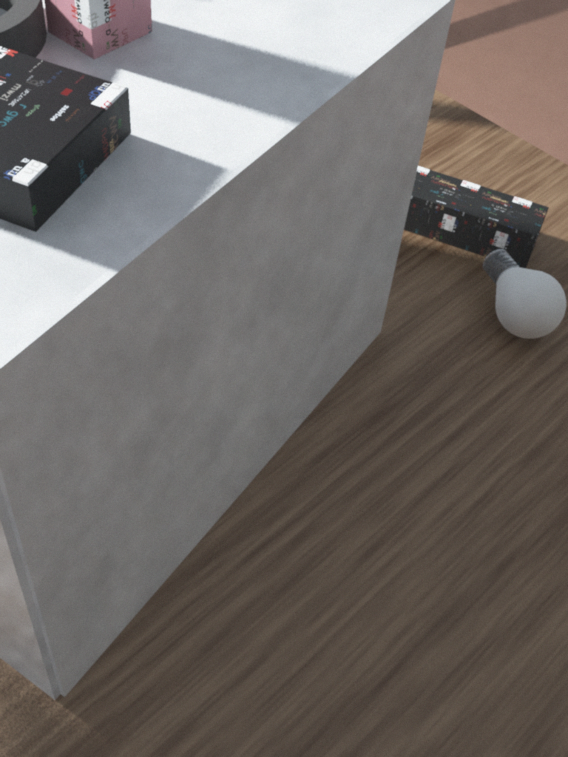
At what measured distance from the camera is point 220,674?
1.952 feet

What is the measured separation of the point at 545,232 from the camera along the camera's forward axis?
2.975 feet

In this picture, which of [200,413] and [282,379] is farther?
[282,379]

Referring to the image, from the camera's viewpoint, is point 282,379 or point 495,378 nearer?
point 282,379

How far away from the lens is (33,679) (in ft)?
1.88

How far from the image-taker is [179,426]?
0.53m

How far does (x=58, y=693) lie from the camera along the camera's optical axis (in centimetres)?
57.6

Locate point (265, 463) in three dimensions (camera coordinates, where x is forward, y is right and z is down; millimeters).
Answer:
(703, -14, 65)

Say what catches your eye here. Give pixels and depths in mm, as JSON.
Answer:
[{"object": "bulb", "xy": [524, 296], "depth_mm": 770}]

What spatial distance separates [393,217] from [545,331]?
0.19 metres

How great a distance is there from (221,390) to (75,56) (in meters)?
0.20

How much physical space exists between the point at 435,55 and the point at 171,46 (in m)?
0.18

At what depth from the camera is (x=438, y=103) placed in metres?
1.04

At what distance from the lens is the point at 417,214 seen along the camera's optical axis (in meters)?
0.87

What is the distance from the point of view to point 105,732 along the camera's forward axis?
22.29 inches

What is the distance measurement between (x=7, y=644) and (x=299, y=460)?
25.4 cm

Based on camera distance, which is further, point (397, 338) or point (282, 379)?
point (397, 338)

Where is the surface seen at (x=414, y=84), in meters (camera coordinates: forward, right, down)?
(0.583, 0.082, -0.186)
